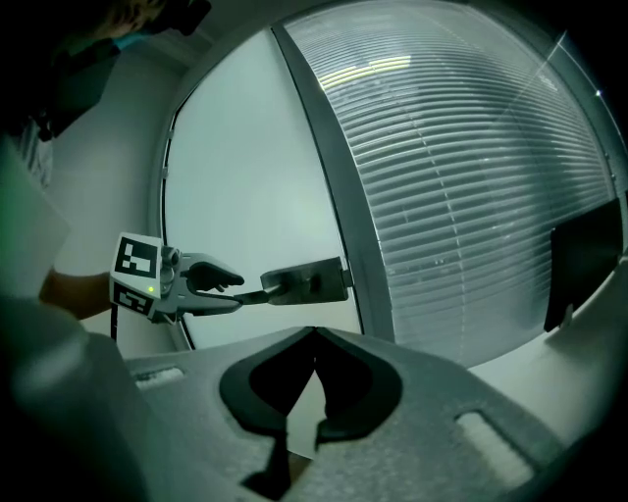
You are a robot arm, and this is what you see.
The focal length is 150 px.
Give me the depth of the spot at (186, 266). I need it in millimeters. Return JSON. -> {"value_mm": 175}
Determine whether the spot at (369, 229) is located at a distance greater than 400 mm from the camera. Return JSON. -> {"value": false}
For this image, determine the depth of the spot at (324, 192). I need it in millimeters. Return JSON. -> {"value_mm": 281}
